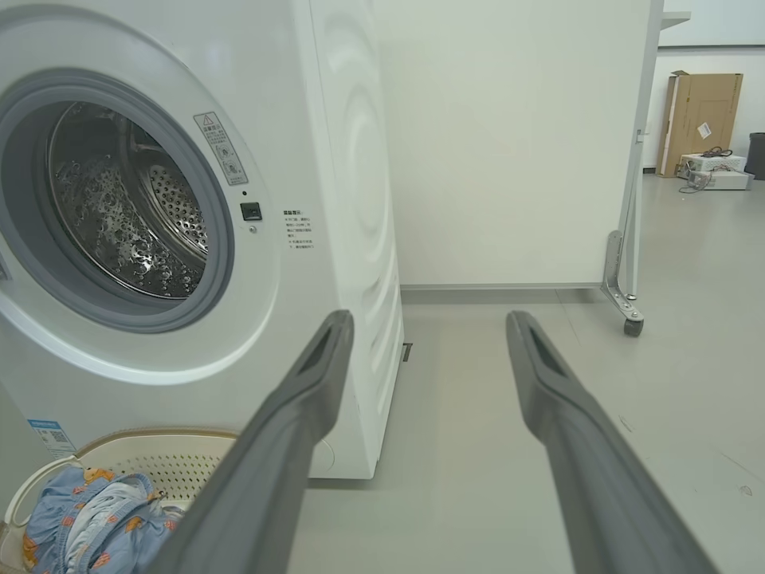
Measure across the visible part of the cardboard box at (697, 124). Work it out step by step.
True size ≈ 44.9 cm
Opposite edges: (664, 119), (732, 130)
Size in the image = √((732 − 664)² + (130 − 119)²) = 69 px
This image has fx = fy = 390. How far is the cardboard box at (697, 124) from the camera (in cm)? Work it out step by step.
Distance from the camera = focal length × true size / size in the image = 390 × 44.9 / 69 = 253.8 cm
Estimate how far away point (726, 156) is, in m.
2.39
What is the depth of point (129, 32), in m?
0.36
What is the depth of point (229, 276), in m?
0.49
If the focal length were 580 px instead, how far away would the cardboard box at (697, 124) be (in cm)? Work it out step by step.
Distance from the camera = focal length × true size / size in the image = 580 × 44.9 / 69 = 377.4 cm
